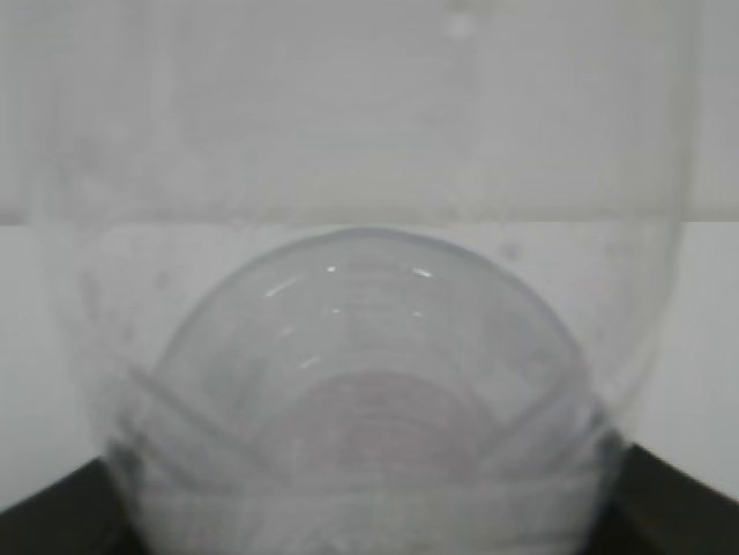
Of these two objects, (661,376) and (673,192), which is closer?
(661,376)

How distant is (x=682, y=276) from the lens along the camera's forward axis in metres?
0.34

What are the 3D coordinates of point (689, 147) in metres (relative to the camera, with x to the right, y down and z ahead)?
(0.216, -0.074, 0.388)

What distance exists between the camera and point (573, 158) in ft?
1.25

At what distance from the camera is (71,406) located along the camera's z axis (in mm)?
279

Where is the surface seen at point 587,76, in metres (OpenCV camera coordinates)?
(0.135, -0.113, 0.359)

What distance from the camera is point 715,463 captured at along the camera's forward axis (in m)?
0.24

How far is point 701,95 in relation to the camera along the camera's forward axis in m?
0.37

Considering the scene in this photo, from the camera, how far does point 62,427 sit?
0.27 metres

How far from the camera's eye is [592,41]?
0.35 m

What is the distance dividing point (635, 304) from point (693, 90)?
0.16 m

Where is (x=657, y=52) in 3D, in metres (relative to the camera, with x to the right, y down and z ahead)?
(0.178, -0.127, 0.357)

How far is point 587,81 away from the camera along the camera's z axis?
1.183ft

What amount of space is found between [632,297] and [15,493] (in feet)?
1.04

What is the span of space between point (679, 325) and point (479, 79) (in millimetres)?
184

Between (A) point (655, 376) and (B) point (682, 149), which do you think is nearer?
(A) point (655, 376)

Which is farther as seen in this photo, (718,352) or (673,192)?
(673,192)

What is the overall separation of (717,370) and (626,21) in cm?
21.0

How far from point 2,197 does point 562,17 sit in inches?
16.09

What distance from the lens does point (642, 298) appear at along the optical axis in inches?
12.61

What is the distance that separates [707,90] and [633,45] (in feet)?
0.21
